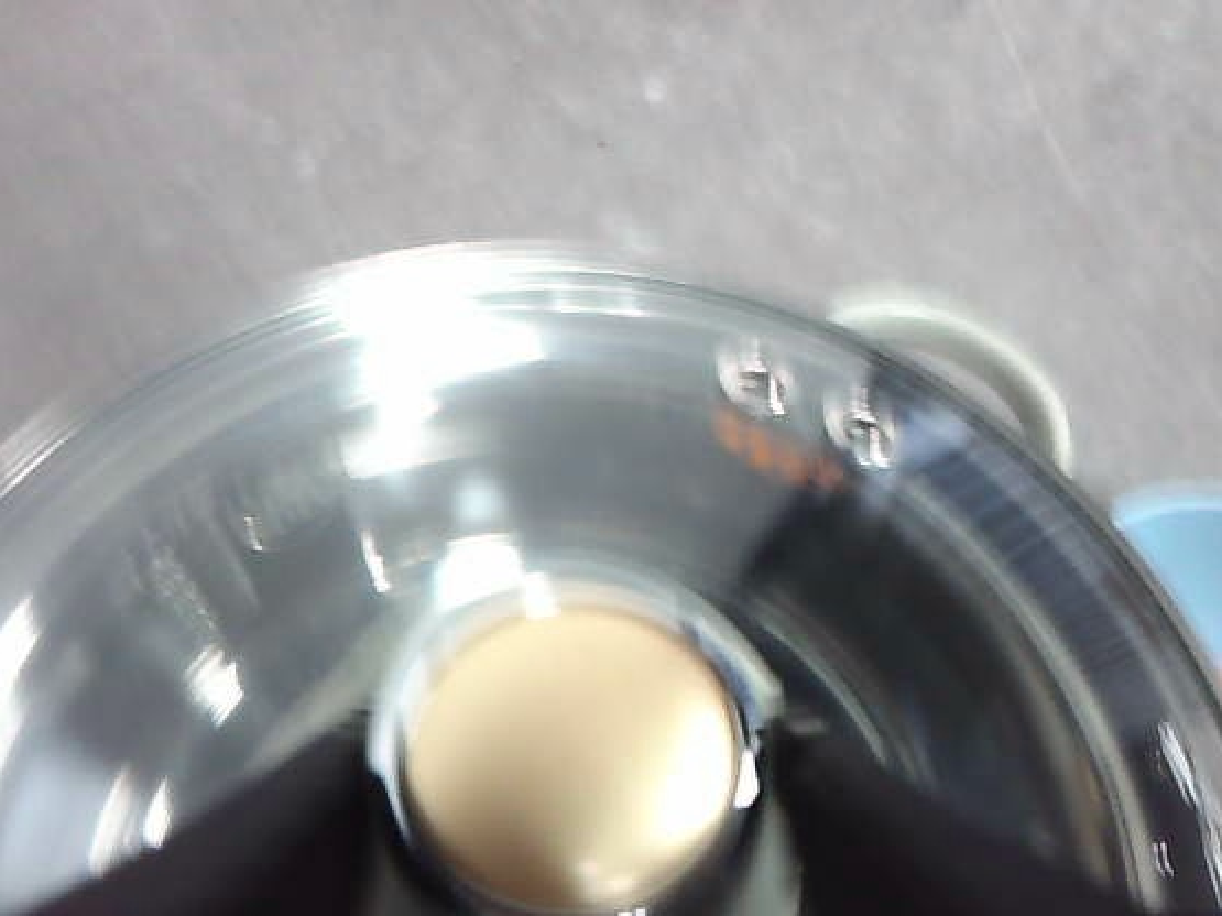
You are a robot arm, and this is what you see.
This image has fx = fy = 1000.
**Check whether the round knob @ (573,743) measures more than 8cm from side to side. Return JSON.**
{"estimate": false}

